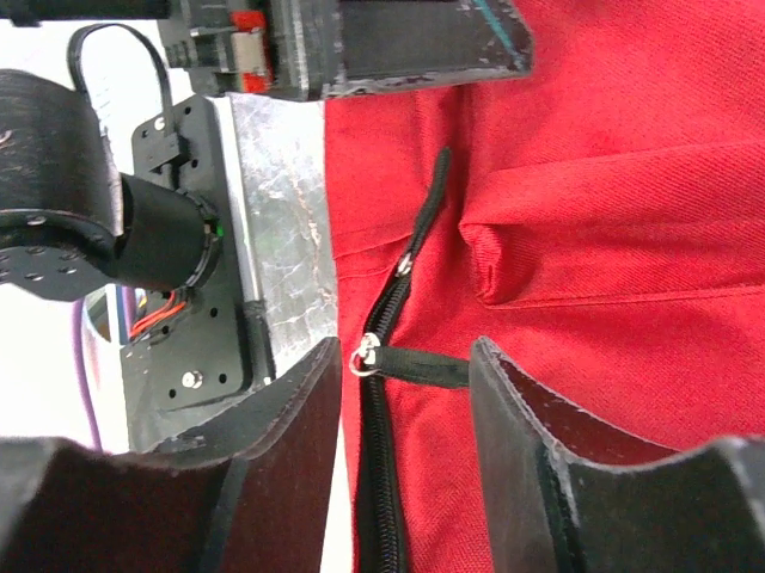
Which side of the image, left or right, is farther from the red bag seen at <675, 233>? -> Left
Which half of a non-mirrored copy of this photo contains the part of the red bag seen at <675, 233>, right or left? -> Right
